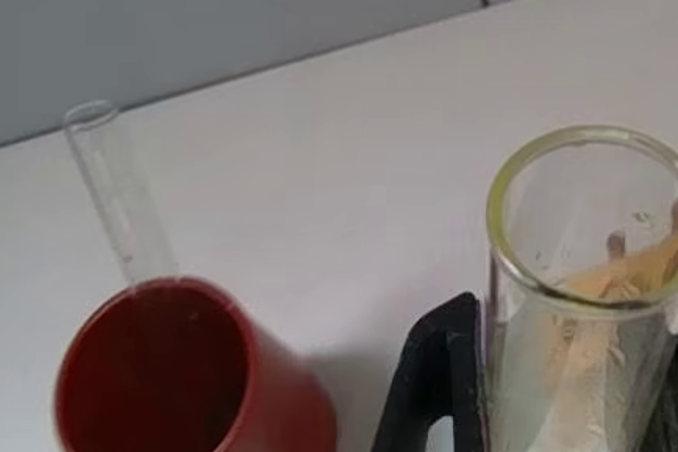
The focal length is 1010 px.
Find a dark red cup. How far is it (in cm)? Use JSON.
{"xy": [191, 401], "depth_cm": 43.4}
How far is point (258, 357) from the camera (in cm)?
35.4
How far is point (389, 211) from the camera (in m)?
0.47
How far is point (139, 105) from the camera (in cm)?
52.6
